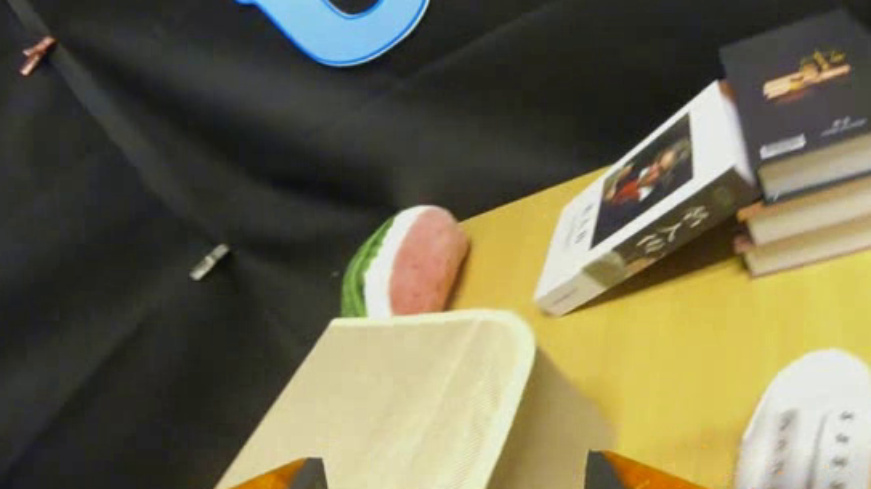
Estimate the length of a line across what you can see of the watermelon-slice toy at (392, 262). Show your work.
True size ≈ 15.4 cm
Endpoints: (350, 262), (464, 262)
Size in the image = 464 - 350 = 114 px
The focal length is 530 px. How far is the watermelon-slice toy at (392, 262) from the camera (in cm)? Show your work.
Distance from the camera = focal length × true size / size in the image = 530 × 15.4 / 114 = 71.6 cm
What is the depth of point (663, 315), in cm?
46.4
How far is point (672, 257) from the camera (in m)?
0.518
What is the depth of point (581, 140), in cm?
80.7
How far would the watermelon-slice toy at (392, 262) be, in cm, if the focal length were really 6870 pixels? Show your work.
Distance from the camera = focal length × true size / size in the image = 6870 × 15.4 / 114 = 928.1 cm
